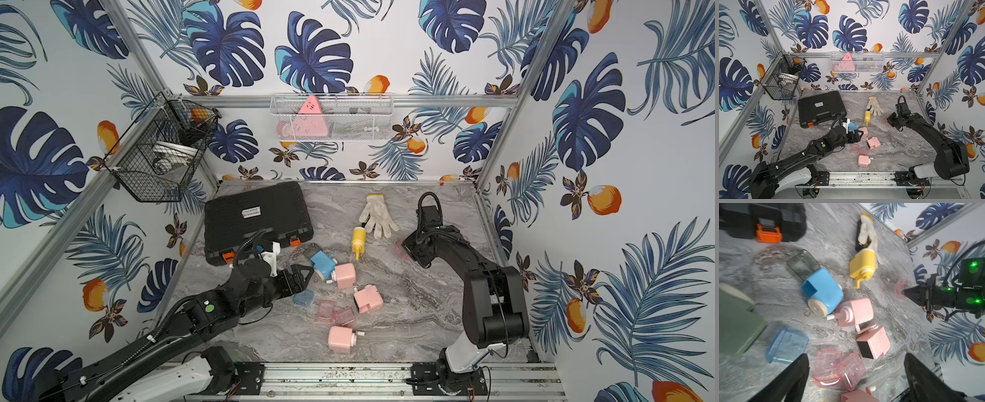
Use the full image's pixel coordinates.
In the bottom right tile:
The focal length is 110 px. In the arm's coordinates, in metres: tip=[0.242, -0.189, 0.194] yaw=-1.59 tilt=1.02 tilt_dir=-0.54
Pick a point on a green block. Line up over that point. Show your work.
Green block: pixel (726, 320)
Where the gripper would land: (804, 350)
Error right in the picture ~ -0.106 m
Error up in the picture ~ 0.037 m
Picture right, in the arm's axes = (cos(yaw), sin(yaw)) = (cos(-1.59), sin(-1.59)) = (-0.019, -1.000)
Picture up, in the arm's axes = (-sin(yaw), cos(yaw)) = (1.000, -0.019)
Move = error right * picture right + error up * picture up = -0.106 * (-0.019, -1.000) + 0.037 * (1.000, -0.019) = (0.039, 0.105) m
Goal = tip + move = (0.242, -0.189) + (0.039, 0.105) = (0.281, -0.084) m
Length of the move = sqrt(0.039**2 + 0.105**2) = 0.112 m
Already lined up (within 0.02 m)? 0.112 >= 0.02, so no
